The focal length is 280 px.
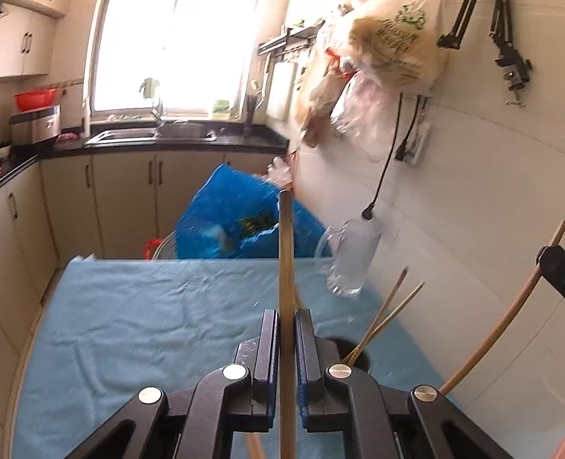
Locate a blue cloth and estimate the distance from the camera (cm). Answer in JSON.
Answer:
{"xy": [133, 328], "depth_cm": 39.4}

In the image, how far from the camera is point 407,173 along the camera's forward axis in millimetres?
653

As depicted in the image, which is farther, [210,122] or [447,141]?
[210,122]

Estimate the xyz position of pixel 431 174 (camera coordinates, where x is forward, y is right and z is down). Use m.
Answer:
(0.576, 0.351, -0.135)

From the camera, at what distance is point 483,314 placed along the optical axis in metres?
0.426

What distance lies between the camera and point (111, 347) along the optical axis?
1.133 ft

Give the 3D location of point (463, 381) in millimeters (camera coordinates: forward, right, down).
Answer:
(439, 397, 328)

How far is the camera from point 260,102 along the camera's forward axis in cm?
170.9

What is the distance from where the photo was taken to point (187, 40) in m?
1.505

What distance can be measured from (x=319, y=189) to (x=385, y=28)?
74.9 cm

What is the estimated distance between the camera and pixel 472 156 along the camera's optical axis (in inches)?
18.08

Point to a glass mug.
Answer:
[350, 260]

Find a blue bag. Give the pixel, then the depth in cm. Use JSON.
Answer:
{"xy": [241, 225], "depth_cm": 89.7}

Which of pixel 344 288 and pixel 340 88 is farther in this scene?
pixel 340 88

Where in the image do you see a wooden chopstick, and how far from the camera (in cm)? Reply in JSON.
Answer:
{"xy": [285, 251], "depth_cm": 13.5}

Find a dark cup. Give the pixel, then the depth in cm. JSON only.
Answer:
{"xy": [357, 357], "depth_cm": 31.8}

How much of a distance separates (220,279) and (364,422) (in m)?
0.522

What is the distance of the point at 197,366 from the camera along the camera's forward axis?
1.189 ft

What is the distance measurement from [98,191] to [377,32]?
1.452m

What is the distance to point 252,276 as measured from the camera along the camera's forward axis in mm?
582

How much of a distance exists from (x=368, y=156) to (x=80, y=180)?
4.614 ft

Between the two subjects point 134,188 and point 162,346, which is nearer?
point 162,346
